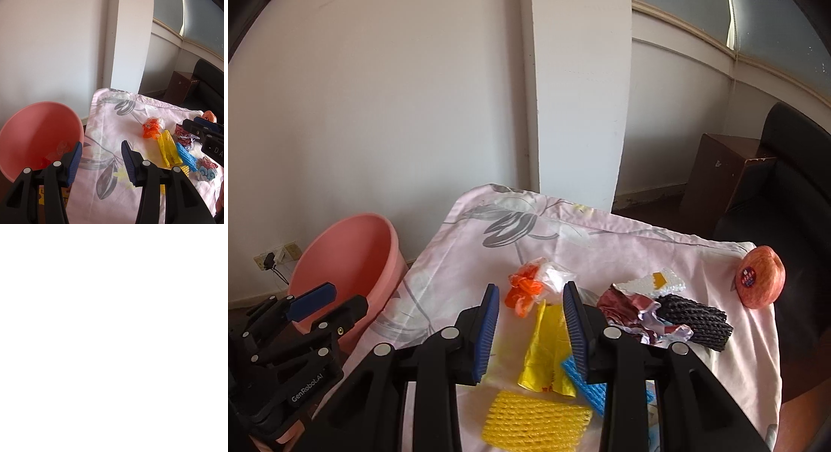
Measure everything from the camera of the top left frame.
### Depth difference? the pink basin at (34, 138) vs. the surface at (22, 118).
4.4 cm

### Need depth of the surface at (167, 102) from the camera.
84.4 cm

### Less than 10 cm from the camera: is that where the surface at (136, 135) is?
no

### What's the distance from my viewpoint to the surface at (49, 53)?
40.9 cm

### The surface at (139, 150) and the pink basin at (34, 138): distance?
30.7 cm

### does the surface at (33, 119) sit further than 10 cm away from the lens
yes

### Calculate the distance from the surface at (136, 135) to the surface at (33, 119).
29.0 cm

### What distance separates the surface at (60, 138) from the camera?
31.3 cm

